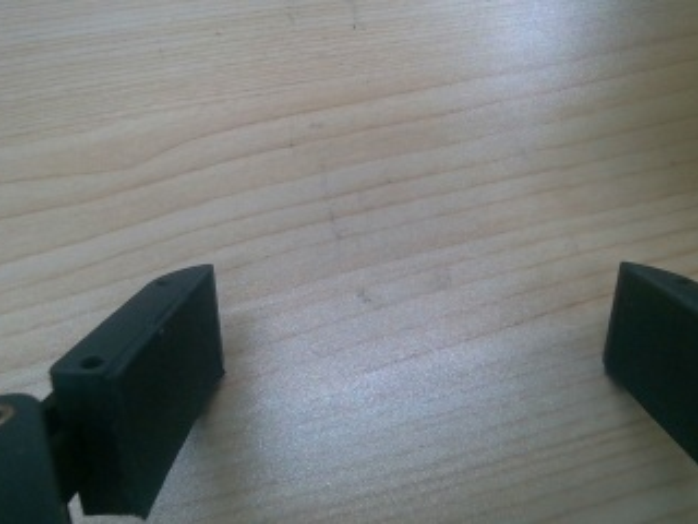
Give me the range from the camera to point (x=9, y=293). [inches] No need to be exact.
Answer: 5 inches
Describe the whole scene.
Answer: A dark gripper is open above a pale surface with a wavy wood grain, with one jaw on the left and the other on the right. There are a few faint smudges on the surface and some soft reflected light, but no object sits between the jaws.
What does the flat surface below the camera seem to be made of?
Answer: It seems to be made of light wood, or a laminate with a wood-grain pattern.
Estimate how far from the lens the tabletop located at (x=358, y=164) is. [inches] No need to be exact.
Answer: 5 inches
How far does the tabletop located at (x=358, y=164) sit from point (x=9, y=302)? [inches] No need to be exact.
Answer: 4 inches
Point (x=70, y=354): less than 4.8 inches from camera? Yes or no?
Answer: yes
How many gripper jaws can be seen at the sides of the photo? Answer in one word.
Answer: Two
